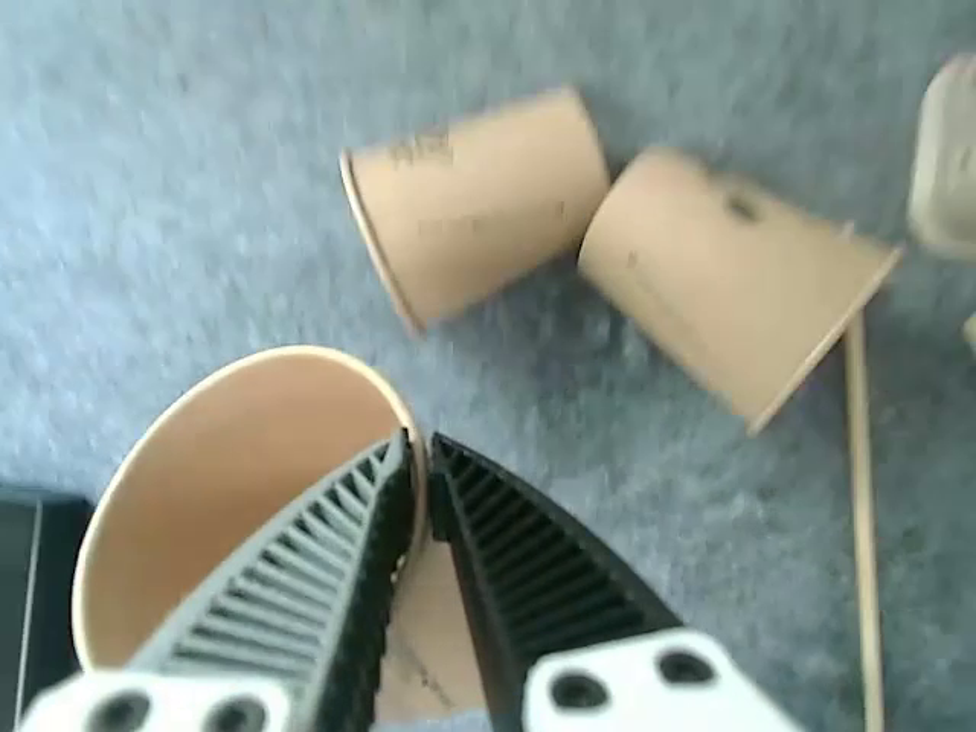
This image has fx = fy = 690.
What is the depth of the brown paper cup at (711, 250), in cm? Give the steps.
Real size ≈ 8.9 cm
Opposite edges: (621, 178), (830, 345)
Apparent size = √((830 − 621)² + (345 − 178)²) = 268 px
Depth = focal length × real size ÷ apparent size = 690 × 8.9 ÷ 268 = 22.9 cm
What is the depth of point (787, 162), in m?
0.28
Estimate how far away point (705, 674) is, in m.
0.08
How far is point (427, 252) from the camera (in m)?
0.24
